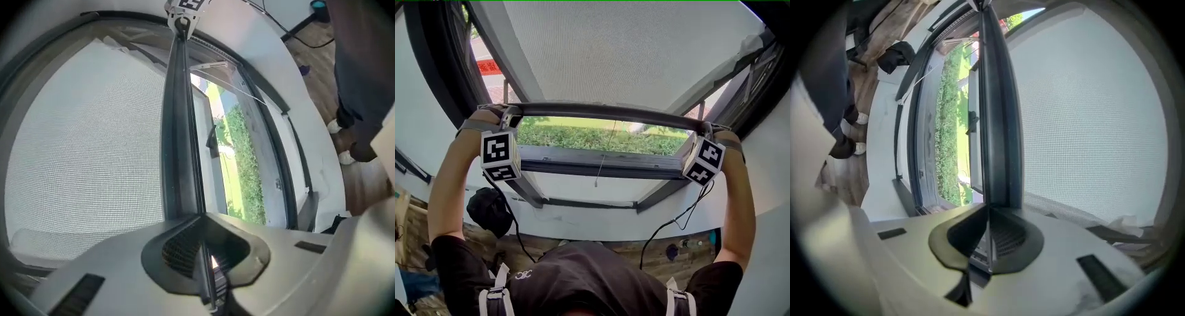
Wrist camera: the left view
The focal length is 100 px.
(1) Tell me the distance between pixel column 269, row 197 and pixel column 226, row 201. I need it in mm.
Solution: about 214 millimeters
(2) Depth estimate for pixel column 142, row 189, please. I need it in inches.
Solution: about 11.0 inches
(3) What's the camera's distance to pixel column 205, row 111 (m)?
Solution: about 0.656 meters
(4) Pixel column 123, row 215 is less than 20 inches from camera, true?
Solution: yep
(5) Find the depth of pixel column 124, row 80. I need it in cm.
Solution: about 30.8 centimeters
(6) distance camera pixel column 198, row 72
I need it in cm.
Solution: about 54.3 centimeters
